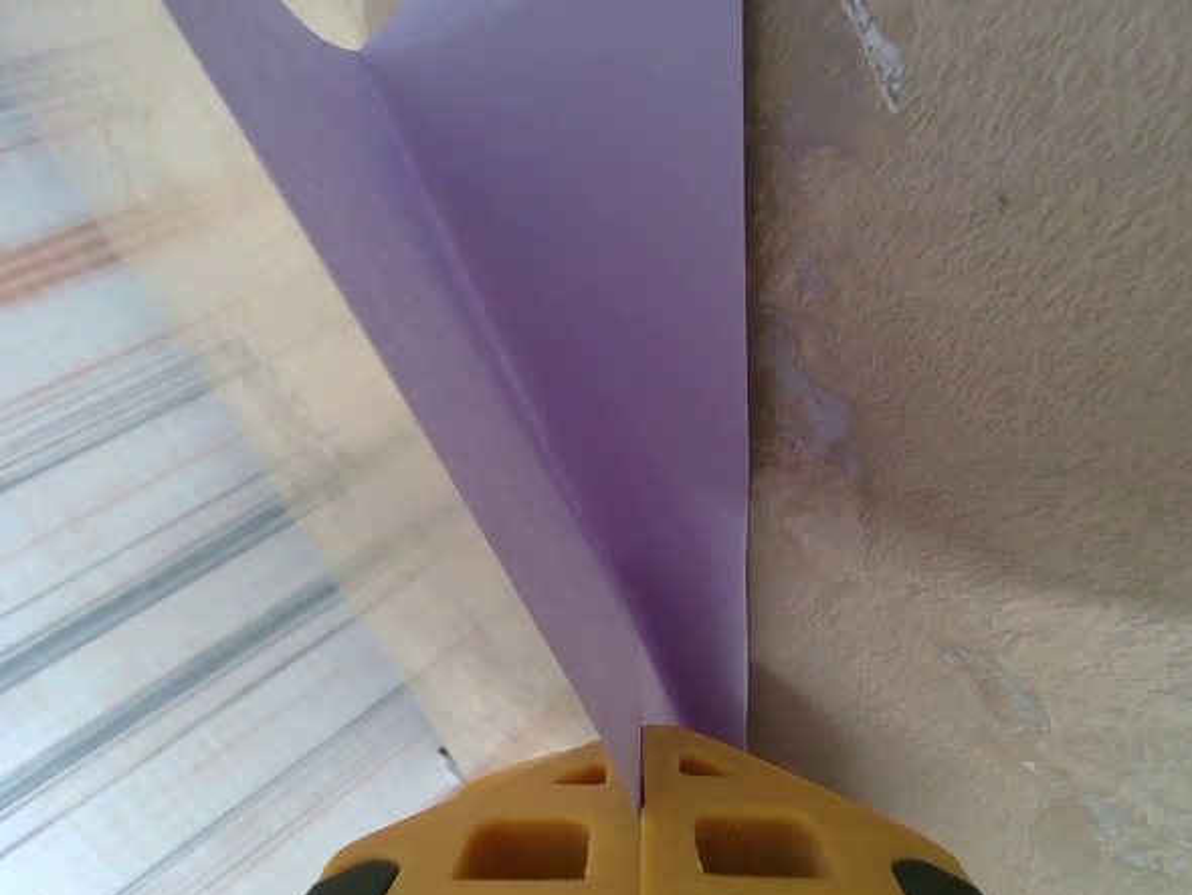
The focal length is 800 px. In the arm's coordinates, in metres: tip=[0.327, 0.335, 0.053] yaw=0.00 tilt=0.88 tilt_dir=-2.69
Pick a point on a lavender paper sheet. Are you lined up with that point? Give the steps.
Lavender paper sheet: pixel (514, 176)
Going straight down, the gripper lands at: (857, 582)
Offset right in the picture ≈ -0.057 m
Offset up in the picture ≈ 0.043 m
Picture right, in the arm's axes = (cos(yaw), sin(yaw)) = (cos(0.00), sin(0.00)) = (1.000, 0.000)
Picture up, in the arm's axes = (-sin(yaw), cos(yaw)) = (0.000, 1.000)
Move = offset right * picture right + offset up * picture up = -0.057 * (1.000, 0.000) + 0.043 * (0.000, 1.000) = (-0.057, 0.043) m
New position = tip + move = (0.327, 0.335) + (-0.057, 0.043) = (0.270, 0.378) m
Length of the move = sqrt((-0.057)^2 + 0.043^2) = 0.071 m
Lined up (within 0.02 m)? 0.071 >= 0.02, so no
